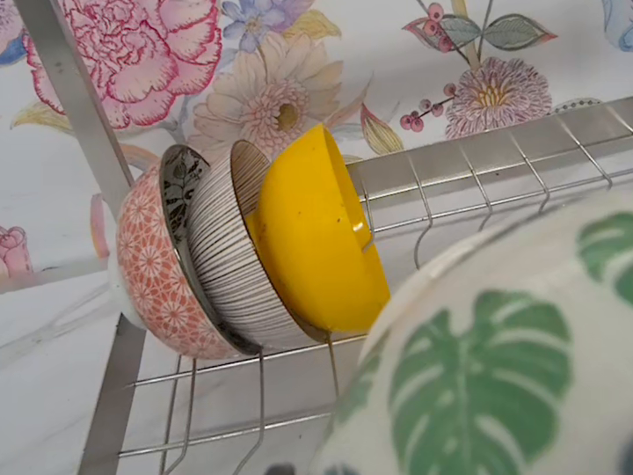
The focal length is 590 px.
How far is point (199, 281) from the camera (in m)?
0.286
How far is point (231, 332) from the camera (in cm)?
29.2
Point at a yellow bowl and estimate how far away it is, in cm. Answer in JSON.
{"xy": [313, 236], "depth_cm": 27.6}
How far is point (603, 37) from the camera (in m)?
0.484
